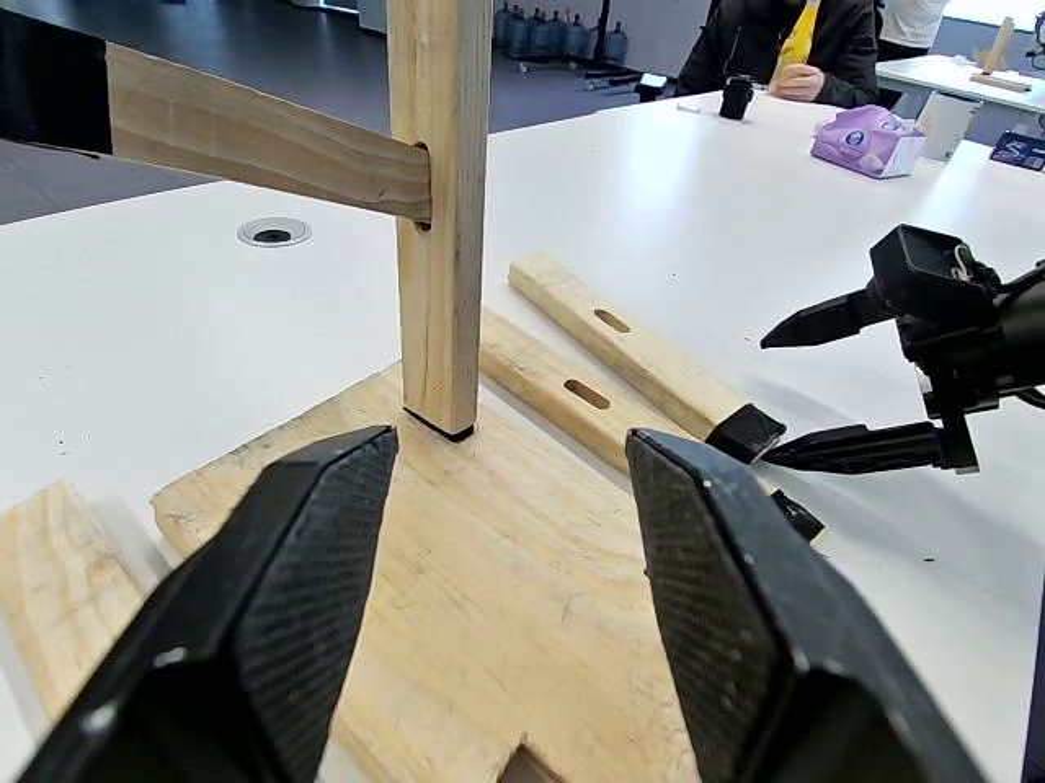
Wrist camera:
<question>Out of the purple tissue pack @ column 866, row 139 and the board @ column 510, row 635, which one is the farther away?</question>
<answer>purple tissue pack</answer>
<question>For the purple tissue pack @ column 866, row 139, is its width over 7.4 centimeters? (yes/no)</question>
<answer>Yes.</answer>
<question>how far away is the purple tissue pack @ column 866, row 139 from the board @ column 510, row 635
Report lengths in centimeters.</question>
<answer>86.8</answer>
